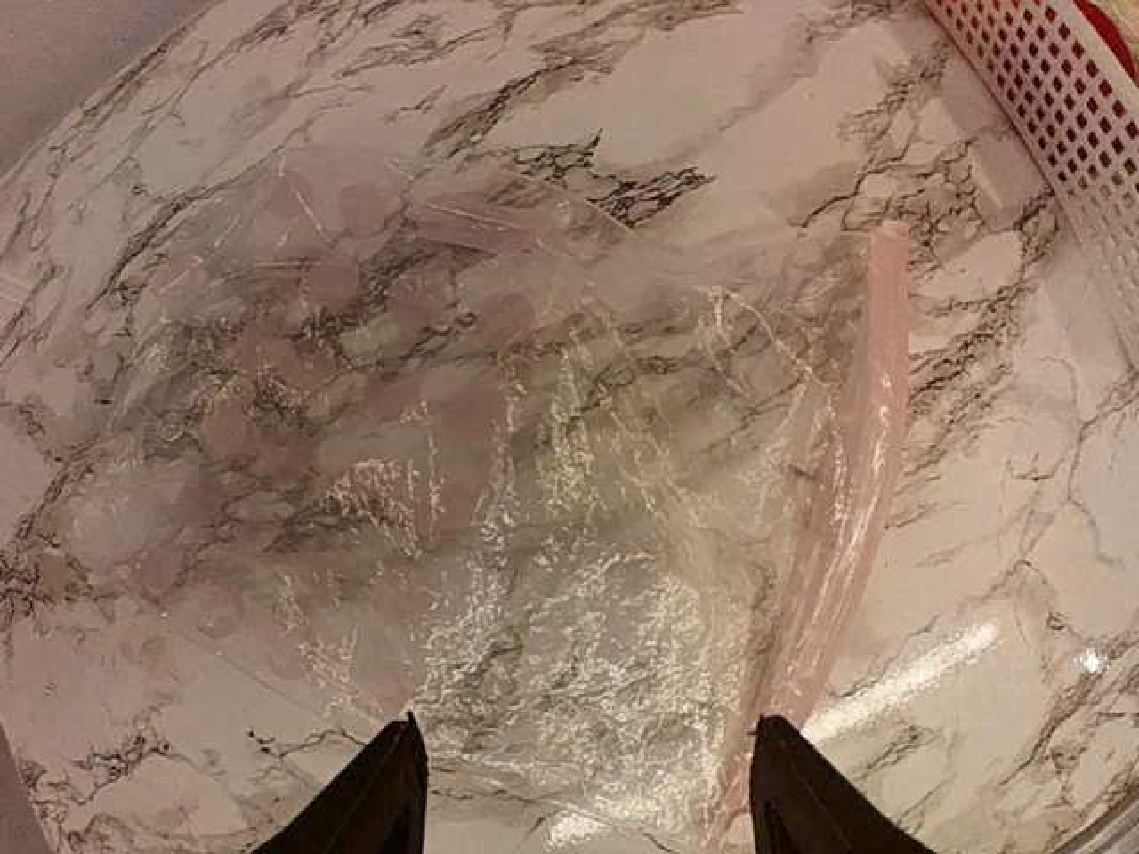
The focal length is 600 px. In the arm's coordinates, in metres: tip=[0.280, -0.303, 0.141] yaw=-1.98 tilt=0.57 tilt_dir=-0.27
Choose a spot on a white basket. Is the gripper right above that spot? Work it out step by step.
White basket: pixel (1045, 63)
Where the gripper would land: (619, 621)
Offset right in the picture: about 0.212 m
Offset up in the picture: about 0.235 m
Picture right, in the arm's axes = (cos(yaw), sin(yaw)) = (cos(-1.98), sin(-1.98)) = (-0.398, -0.917)
Picture up, in the arm's axes = (-sin(yaw), cos(yaw)) = (0.917, -0.398)
Move = offset right * picture right + offset up * picture up = 0.212 * (-0.398, -0.917) + 0.235 * (0.917, -0.398) = (0.131, -0.288) m
New position = tip + move = (0.280, -0.303) + (0.131, -0.288) = (0.411, -0.591) m
Length of the move = sqrt(0.131^2 + (-0.288)^2) = 0.316 m
Lined up (within 0.02 m)? 0.316 >= 0.02, so no
